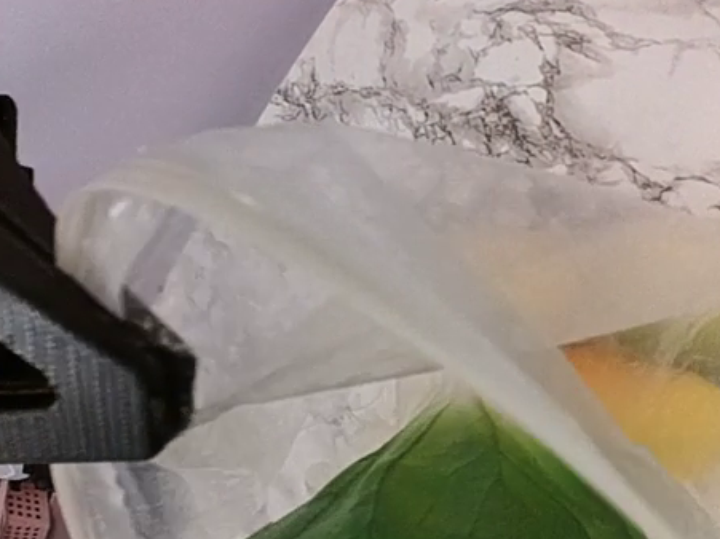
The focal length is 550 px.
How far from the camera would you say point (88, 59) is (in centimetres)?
50.9

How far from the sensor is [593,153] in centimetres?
29.3

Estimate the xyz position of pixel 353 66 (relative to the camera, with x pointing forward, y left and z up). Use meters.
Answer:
(0.478, 0.006, 0.185)

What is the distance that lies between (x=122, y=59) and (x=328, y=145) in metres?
0.274

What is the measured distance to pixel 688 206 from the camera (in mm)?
246

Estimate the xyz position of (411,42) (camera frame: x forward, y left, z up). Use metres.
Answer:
(0.434, -0.042, 0.190)

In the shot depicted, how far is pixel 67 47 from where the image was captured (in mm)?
491

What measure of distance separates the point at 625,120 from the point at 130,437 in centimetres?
30.4

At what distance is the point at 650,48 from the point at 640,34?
0.047ft

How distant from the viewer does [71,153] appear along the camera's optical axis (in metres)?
0.550

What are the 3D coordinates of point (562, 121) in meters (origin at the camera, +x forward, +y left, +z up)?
(0.313, -0.123, 0.091)

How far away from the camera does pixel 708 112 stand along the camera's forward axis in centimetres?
24.8

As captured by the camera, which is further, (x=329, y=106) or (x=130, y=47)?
(x=130, y=47)

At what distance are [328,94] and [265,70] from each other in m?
0.160

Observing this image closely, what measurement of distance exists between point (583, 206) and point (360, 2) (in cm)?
34.2

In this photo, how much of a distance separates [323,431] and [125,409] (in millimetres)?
321

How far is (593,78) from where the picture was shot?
1.000ft

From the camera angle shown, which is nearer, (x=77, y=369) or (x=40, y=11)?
(x=77, y=369)

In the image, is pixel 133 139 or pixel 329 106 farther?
pixel 133 139

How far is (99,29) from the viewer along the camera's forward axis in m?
0.499

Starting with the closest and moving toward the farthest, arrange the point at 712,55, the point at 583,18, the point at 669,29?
the point at 712,55 < the point at 669,29 < the point at 583,18

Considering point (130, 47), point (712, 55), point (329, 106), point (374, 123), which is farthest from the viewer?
point (130, 47)

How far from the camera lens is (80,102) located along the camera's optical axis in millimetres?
528
